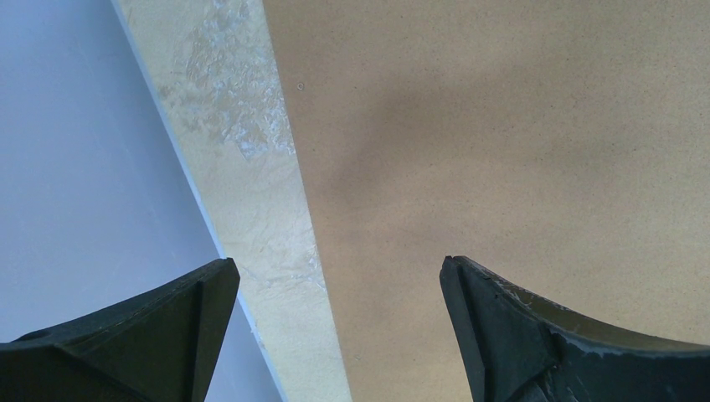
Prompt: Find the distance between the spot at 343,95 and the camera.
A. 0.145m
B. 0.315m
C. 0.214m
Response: C

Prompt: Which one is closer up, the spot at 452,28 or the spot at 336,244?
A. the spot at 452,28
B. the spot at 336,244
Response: A

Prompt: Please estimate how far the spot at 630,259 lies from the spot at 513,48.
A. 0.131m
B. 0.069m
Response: A

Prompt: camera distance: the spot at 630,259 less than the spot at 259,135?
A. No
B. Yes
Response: B

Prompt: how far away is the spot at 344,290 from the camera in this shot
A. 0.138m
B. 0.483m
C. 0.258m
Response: C

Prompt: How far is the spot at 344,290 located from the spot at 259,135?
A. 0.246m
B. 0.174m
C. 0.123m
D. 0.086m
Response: C

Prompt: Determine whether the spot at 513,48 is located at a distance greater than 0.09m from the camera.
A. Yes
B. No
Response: A

